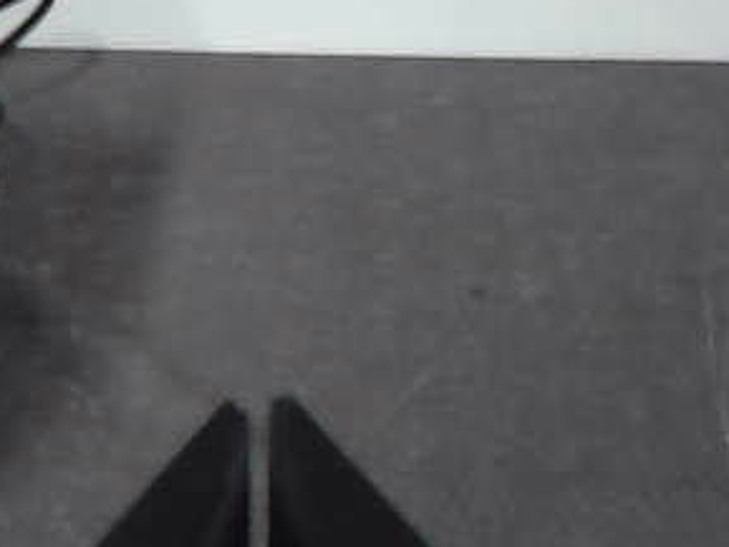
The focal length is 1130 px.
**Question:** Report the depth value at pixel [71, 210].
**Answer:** approximately 543 millimeters

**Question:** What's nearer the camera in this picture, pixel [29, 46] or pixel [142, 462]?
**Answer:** pixel [142, 462]

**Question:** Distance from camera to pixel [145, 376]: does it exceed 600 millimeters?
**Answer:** nope

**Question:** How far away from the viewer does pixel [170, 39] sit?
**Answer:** approximately 724 millimeters

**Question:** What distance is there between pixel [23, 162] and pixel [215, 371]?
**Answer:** approximately 211 millimeters

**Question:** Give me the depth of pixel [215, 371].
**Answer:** approximately 439 millimeters

